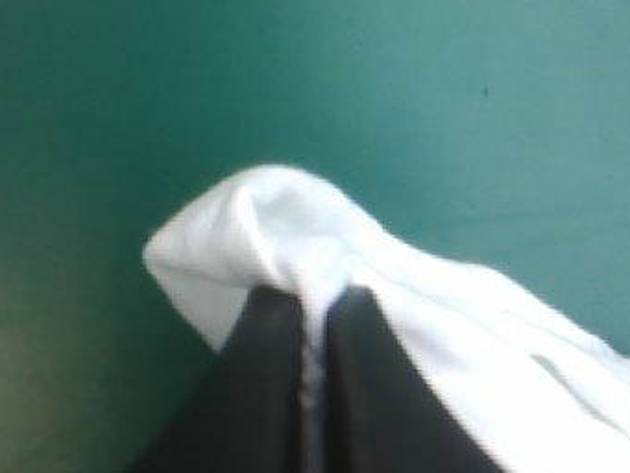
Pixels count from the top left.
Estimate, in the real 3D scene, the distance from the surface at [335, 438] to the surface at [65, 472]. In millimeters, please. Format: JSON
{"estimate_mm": 107}

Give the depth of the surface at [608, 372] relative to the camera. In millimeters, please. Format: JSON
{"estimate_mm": 178}

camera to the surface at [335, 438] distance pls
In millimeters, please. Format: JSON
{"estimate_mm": 99}

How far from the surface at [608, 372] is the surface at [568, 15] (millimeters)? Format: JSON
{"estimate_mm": 70}

